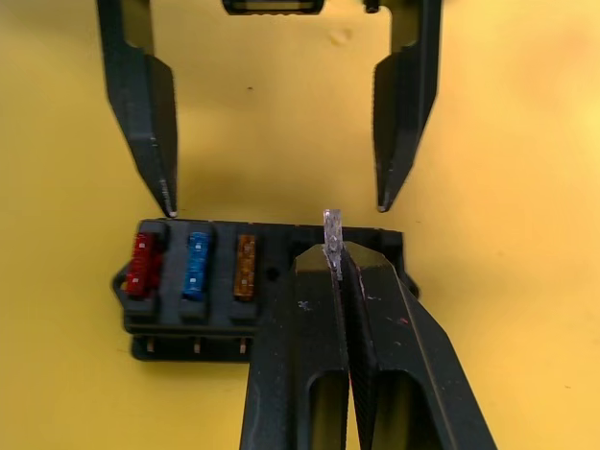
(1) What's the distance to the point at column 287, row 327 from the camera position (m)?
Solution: 0.065
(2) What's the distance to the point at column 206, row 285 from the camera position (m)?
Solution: 0.126
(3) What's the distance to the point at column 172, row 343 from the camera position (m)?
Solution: 0.133
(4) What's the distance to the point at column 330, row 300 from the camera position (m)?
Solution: 0.068
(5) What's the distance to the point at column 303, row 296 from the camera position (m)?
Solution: 0.068
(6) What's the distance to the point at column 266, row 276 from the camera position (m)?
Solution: 0.129
